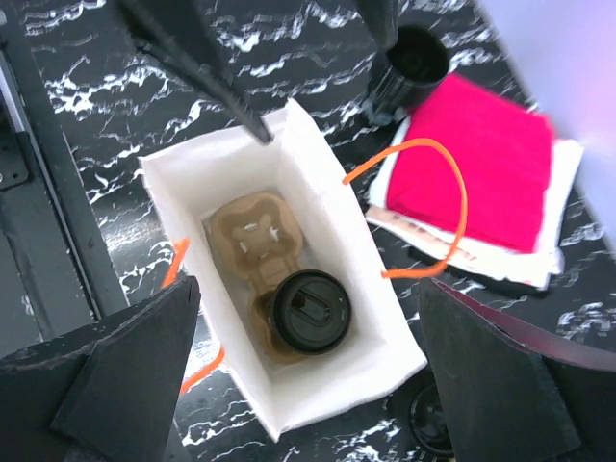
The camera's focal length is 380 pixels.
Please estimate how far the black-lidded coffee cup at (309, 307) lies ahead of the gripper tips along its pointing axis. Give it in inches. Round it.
Approx. 4 inches
